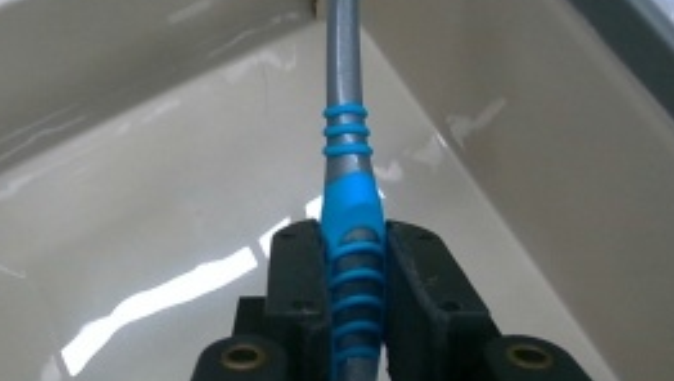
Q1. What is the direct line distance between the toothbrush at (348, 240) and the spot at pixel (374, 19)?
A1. about 138 millimeters

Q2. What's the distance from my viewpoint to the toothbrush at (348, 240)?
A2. about 85 millimeters

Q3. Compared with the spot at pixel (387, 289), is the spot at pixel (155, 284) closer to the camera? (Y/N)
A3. N

